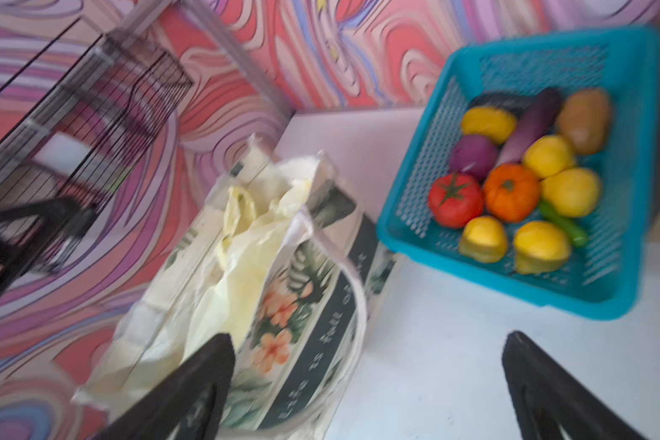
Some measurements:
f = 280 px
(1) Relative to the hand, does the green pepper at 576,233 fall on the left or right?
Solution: right
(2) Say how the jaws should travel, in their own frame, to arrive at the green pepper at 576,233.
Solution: right by 25.6 cm, down by 11.5 cm, forward by 21.7 cm
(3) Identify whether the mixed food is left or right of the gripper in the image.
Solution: right
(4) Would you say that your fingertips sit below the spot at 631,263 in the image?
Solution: yes
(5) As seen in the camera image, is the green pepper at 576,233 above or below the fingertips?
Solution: above
